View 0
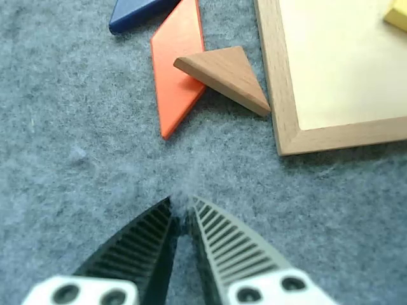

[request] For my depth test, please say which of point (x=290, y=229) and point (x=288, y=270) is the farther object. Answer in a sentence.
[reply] Of point (x=290, y=229) and point (x=288, y=270), the one with the larger depth is point (x=290, y=229).
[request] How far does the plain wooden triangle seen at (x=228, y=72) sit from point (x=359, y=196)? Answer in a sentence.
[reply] The direct distance between point (x=359, y=196) and the plain wooden triangle seen at (x=228, y=72) works out to 3.1 in.
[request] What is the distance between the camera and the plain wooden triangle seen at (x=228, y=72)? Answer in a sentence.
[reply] From where the picture was taken, the plain wooden triangle seen at (x=228, y=72) is about 4.8 in away.
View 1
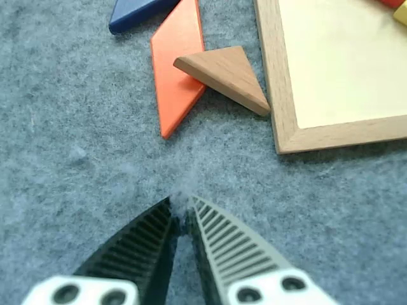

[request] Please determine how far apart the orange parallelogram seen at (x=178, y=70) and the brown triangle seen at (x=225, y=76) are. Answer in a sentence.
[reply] The real-world distance between the orange parallelogram seen at (x=178, y=70) and the brown triangle seen at (x=225, y=76) is approximately 0.9 in.
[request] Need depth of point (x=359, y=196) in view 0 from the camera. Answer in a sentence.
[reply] By my estimate, point (x=359, y=196) in view 0 is 5.0 in from the camera.
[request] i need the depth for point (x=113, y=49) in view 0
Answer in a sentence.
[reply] The camera sees point (x=113, y=49) in view 0 at a depth of 5.7 in.
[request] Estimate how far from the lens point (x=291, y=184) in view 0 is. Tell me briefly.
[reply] Point (x=291, y=184) in view 0 is at a depth of 5.1 in.
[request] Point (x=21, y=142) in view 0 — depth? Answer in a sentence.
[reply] The range from the camera to point (x=21, y=142) in view 0 is 5.6 in.
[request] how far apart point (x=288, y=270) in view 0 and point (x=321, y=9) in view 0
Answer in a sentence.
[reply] Point (x=321, y=9) in view 0 lies at a distance from point (x=288, y=270) in view 0 of about 4.6 in.
